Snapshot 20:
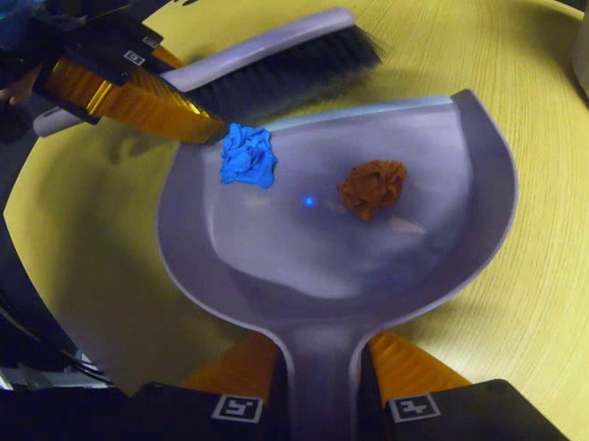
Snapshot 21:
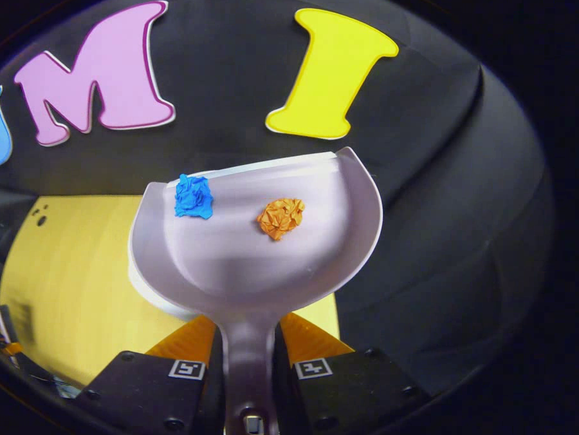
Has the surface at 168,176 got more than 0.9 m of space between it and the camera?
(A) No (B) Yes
A

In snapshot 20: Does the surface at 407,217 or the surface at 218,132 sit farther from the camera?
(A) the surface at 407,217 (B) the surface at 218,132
B

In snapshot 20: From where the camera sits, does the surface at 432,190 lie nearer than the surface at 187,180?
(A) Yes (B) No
A

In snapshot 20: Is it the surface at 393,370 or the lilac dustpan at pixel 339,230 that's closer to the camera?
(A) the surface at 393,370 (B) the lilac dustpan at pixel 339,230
A

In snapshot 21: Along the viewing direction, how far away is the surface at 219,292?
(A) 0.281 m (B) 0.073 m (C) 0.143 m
C

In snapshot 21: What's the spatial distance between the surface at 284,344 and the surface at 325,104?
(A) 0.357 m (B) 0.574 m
A

